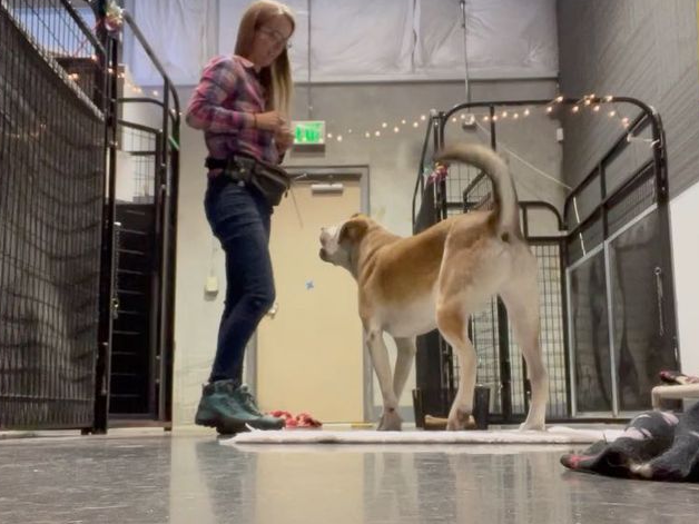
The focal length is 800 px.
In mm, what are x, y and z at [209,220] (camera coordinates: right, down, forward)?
(-503, -148, 2876)

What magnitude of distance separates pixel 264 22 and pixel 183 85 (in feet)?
14.6

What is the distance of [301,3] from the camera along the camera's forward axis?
717cm

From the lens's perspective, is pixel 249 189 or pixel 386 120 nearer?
pixel 249 189

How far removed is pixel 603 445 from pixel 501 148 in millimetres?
5637

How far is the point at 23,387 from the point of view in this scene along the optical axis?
2860mm

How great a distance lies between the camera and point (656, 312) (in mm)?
3948

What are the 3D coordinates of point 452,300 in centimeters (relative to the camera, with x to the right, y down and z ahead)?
(38, 15, 299)

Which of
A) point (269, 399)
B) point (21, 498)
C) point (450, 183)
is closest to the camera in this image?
point (21, 498)

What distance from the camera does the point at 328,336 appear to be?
7.05 m

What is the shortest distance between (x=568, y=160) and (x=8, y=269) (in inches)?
196

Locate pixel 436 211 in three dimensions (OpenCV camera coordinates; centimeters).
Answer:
(51, -29, 465)

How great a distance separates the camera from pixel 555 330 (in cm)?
548

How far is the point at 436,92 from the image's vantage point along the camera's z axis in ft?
23.6

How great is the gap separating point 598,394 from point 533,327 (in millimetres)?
1929

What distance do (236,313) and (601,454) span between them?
172 centimetres

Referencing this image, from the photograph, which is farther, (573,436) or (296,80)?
(296,80)

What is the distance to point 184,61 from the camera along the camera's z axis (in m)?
7.00

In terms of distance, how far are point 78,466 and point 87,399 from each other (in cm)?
209

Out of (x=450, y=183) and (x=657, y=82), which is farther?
(x=450, y=183)

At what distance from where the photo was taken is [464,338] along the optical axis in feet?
9.84

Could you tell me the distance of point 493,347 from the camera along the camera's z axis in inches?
195

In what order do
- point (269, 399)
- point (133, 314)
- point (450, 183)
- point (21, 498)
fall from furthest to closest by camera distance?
1. point (269, 399)
2. point (450, 183)
3. point (133, 314)
4. point (21, 498)
